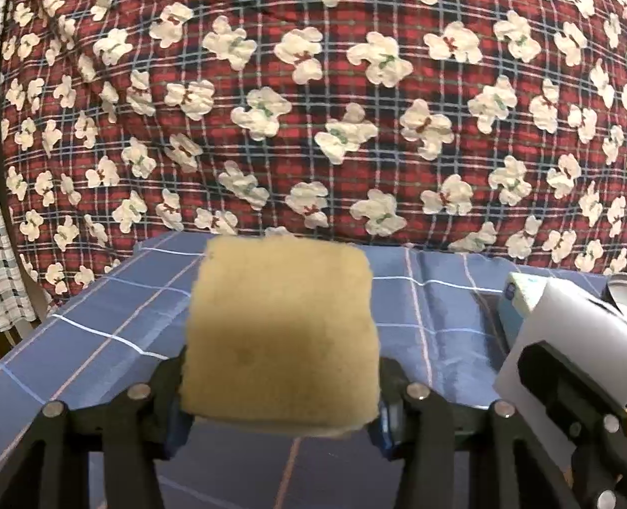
Need to know the nearer one: the blue checked tablecloth @ (x=87, y=353) or the tan sponge @ (x=282, y=333).
the tan sponge
What's the distance to the spot at (x=398, y=258) from the camera position?
0.403 meters
Which of the spot at (x=174, y=180) and the spot at (x=482, y=191) is at the greater distance from the camera?
the spot at (x=174, y=180)
